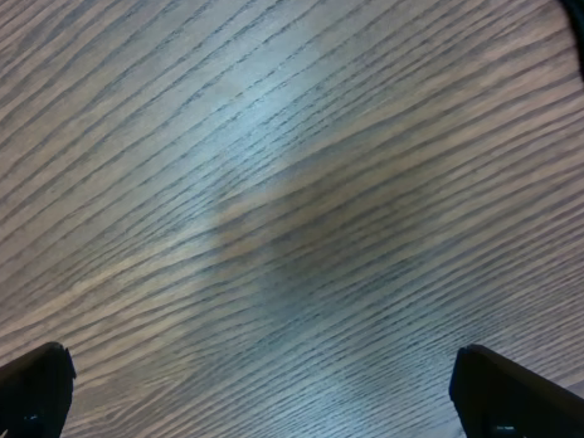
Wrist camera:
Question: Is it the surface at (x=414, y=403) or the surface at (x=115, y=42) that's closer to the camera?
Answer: The surface at (x=115, y=42).

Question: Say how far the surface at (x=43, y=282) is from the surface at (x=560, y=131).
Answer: 10.6 inches.

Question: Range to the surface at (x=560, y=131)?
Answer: 7.6 inches.

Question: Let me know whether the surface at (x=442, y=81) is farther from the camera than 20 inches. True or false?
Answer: False.

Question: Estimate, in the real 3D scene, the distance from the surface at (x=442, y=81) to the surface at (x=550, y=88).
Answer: 1.9 inches.

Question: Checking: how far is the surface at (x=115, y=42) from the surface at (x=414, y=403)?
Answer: 9.4 inches.

